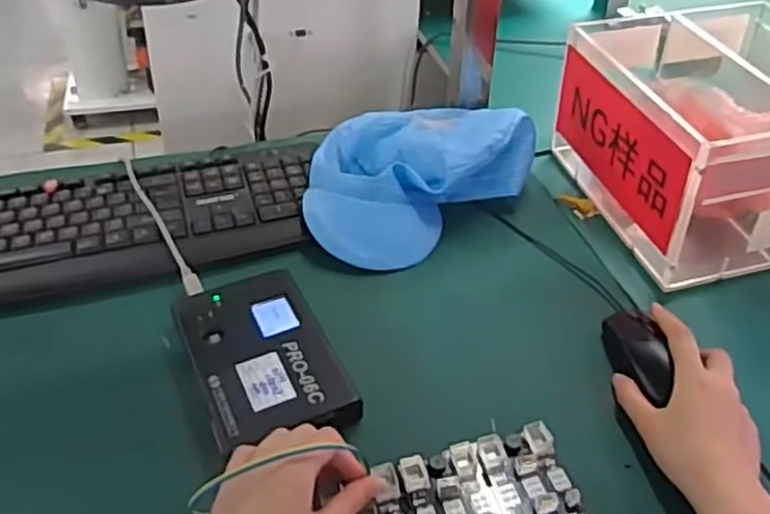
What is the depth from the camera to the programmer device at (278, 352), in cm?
56.4
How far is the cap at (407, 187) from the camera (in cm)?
74.1
